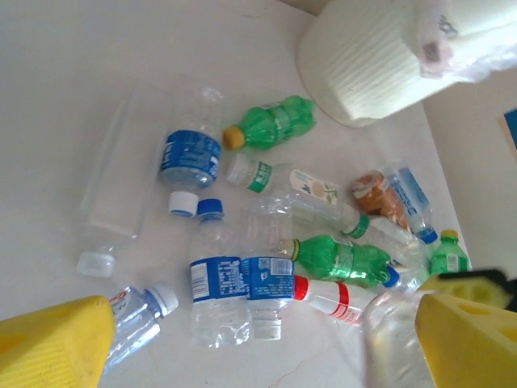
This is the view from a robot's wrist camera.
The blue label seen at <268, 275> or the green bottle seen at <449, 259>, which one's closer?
The blue label is closer.
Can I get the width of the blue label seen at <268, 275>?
Approximately 56 millimetres.
